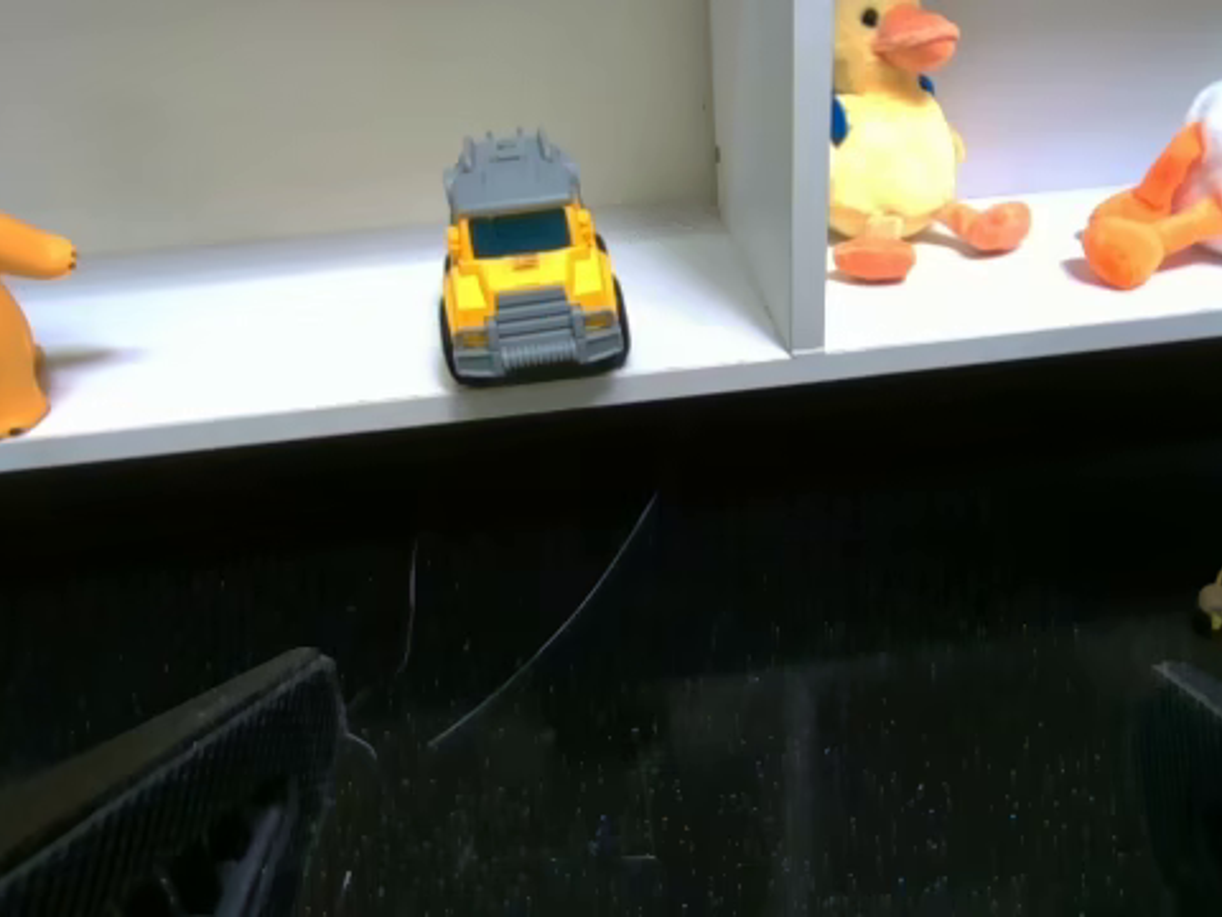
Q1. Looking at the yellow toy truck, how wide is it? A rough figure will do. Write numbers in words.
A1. five centimetres

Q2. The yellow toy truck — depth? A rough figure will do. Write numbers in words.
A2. twenty-seven centimetres

